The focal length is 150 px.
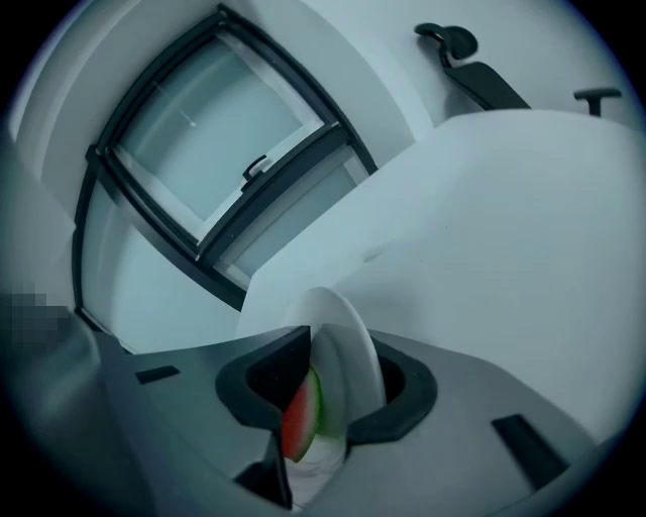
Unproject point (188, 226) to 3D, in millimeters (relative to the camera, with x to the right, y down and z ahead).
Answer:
(-632, -135, 562)

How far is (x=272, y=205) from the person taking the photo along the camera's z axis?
618 mm

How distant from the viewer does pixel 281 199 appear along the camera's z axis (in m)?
0.619

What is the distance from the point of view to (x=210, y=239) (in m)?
0.565

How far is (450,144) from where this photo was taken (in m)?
0.208

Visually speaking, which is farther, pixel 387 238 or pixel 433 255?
pixel 387 238

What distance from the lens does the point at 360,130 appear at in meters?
0.456

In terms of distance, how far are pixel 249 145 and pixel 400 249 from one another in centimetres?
67.3

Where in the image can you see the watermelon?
[300,419]

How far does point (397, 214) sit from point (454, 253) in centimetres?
9.8

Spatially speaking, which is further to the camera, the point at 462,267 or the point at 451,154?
the point at 451,154

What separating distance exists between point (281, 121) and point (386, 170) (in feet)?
1.628

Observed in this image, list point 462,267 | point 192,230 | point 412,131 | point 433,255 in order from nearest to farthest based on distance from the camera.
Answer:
point 462,267
point 433,255
point 412,131
point 192,230

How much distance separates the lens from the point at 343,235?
234mm

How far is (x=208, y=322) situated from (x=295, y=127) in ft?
3.786

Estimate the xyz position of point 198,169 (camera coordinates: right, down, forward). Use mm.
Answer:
(-526, -361, 476)

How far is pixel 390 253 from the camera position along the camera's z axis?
15.1 centimetres

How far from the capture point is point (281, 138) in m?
0.515
